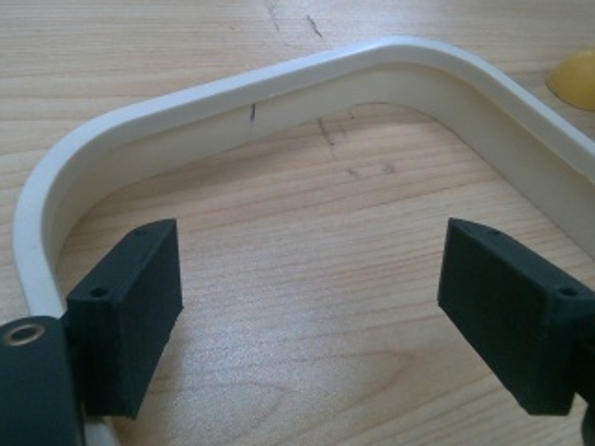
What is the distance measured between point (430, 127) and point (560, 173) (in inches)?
2.12

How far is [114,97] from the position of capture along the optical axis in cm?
15.8

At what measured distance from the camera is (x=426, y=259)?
146mm

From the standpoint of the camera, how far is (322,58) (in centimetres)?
15.2

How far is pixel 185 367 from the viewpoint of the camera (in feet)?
0.357

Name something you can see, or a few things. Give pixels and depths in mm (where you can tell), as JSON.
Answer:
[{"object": "white ring", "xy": [266, 91]}, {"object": "worktop", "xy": [155, 47], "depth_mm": 180}]

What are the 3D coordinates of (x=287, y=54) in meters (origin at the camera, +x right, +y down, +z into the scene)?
(-0.005, -0.082, 0.197)

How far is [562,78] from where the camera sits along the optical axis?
220 millimetres

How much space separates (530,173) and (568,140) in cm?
2.0

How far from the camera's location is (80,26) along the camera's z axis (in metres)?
0.178

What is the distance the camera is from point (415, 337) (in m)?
0.128

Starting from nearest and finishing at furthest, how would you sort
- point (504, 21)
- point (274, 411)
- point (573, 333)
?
1. point (573, 333)
2. point (274, 411)
3. point (504, 21)

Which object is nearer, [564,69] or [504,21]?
[564,69]

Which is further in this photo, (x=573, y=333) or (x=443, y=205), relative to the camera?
(x=443, y=205)

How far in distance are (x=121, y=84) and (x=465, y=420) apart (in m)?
0.172

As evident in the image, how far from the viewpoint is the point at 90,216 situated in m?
0.128

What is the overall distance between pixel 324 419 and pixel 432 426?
31 mm

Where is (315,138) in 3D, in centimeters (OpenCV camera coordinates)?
(0.7, -3.5, 16.7)
